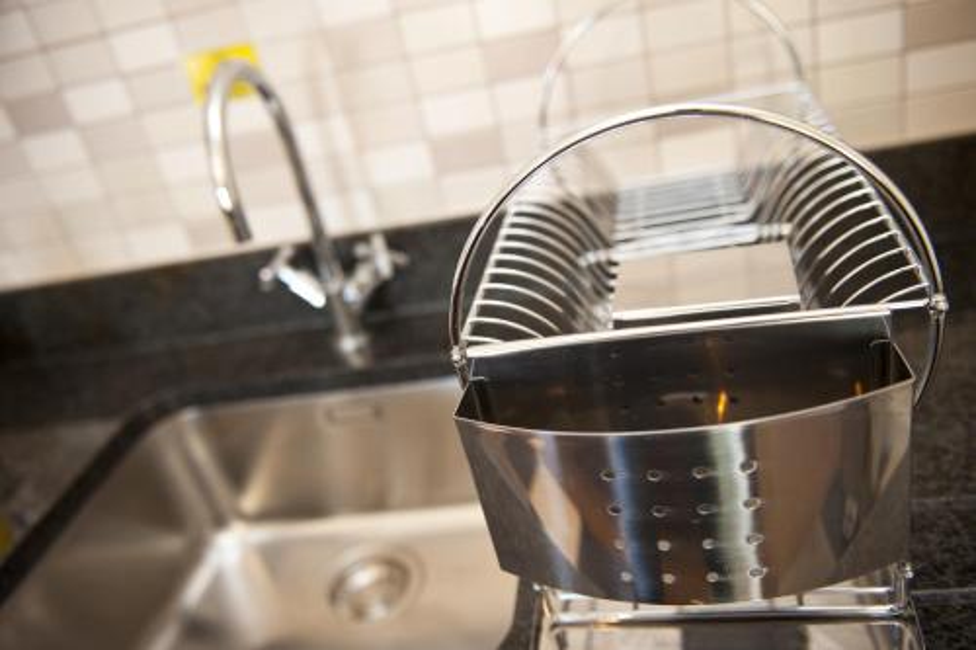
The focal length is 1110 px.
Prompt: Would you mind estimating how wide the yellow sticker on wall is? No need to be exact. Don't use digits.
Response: Three inches

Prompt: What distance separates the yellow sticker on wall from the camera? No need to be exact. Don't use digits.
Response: Forty-five inches

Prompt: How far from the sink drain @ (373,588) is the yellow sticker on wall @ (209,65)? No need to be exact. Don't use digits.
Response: Twenty-two inches

